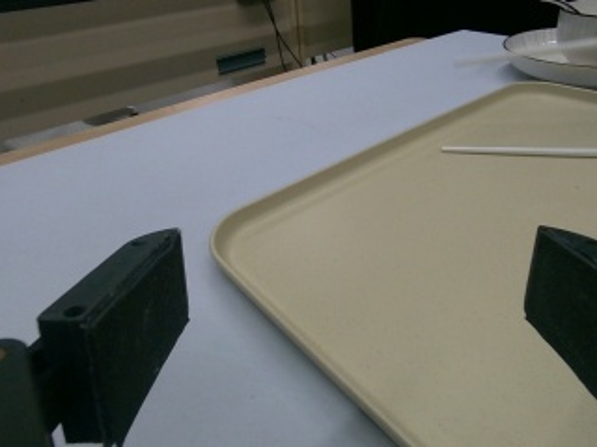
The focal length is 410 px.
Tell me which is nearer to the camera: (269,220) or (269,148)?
(269,220)

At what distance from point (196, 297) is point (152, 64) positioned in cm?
131.8

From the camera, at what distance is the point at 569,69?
1.249 feet

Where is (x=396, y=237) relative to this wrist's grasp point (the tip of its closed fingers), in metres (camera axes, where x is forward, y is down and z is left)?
(0.121, 0.001, -0.044)

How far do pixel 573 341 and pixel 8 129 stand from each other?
1.456 meters

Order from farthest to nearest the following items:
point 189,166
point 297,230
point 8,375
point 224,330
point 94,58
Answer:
point 94,58
point 189,166
point 297,230
point 224,330
point 8,375

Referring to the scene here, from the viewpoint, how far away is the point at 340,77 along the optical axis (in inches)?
19.62

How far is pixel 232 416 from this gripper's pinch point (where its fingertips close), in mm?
89

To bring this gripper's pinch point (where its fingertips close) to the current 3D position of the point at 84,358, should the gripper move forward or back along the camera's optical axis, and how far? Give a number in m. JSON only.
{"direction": "back", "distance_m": 0.051}

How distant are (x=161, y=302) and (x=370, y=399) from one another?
0.342ft

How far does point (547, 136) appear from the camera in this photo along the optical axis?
31.9cm

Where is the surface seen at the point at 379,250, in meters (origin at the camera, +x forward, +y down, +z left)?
(0.226, 0.015, -0.046)

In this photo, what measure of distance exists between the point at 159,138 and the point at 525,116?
33.7 centimetres

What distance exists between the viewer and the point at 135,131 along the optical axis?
1.333ft

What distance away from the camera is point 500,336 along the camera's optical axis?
17.3 centimetres

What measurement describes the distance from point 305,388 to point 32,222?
0.758 feet

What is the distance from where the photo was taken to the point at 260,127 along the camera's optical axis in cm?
38.7

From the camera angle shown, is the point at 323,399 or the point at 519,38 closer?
the point at 323,399

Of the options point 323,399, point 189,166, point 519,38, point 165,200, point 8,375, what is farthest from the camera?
point 519,38

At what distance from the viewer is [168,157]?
0.350 metres

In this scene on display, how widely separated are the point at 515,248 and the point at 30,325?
0.837ft

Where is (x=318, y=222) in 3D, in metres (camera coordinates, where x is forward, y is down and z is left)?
(0.252, -0.001, -0.012)

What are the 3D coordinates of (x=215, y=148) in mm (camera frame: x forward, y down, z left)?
(359, -66, 73)

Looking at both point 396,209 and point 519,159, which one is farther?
point 519,159

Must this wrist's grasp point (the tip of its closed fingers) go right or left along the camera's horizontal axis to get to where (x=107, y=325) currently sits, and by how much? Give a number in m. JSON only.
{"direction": "left", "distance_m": 0.044}

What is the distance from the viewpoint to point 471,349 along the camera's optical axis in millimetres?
169

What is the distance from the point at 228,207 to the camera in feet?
0.914
